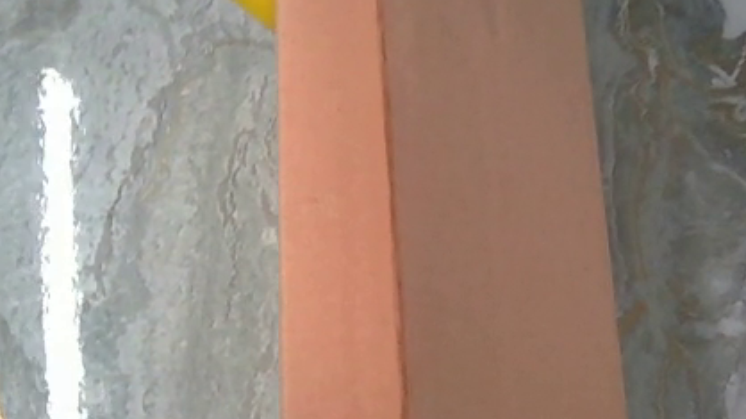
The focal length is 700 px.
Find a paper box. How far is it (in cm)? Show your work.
Location: (450, 277)
Endpoints: (280, 260), (607, 254)
Apparent size = √((607 − 280)² + (260 − 254)²) = 327 px
True size ≈ 4.1 cm
Depth = focal length × true size ÷ apparent size = 700 × 4.1 ÷ 327 = 8.8 cm
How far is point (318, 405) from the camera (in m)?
0.077
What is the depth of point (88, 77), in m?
0.199
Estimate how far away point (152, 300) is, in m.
0.188
